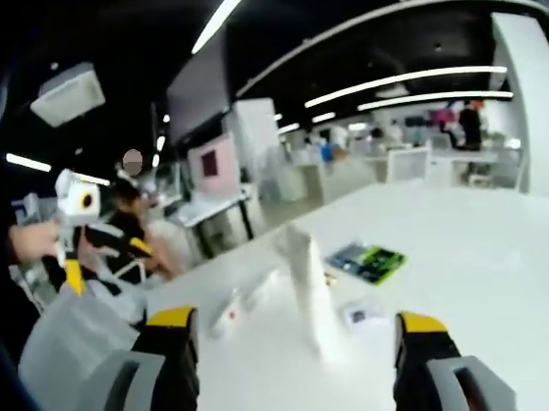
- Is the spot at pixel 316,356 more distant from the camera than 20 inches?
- No.
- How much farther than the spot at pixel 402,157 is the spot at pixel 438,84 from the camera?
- It's 63.3 inches deeper.
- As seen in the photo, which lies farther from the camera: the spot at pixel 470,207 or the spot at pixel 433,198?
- Probably the spot at pixel 433,198.
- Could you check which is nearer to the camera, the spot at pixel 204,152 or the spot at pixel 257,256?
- Pretty sure it's the spot at pixel 257,256.
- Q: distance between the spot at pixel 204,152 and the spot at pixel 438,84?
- Estimated: 205.6 inches.
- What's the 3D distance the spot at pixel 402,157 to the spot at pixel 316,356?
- About 66.8 inches.
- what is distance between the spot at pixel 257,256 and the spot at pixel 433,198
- Somewhere around 26.9 inches.
